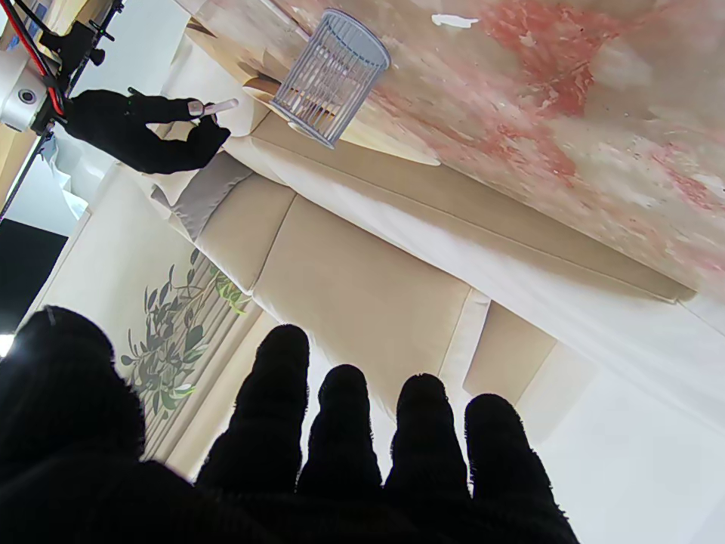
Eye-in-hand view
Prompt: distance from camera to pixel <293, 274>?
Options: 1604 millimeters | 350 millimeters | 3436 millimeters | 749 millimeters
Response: 749 millimeters

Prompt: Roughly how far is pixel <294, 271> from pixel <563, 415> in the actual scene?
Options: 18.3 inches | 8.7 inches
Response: 18.3 inches

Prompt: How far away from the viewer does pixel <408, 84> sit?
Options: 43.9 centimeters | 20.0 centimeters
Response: 43.9 centimeters

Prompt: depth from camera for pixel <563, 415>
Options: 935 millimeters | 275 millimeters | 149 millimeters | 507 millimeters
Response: 507 millimeters

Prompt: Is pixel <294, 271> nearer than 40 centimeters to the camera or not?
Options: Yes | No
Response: No

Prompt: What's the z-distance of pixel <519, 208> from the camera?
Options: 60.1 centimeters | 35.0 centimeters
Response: 60.1 centimeters

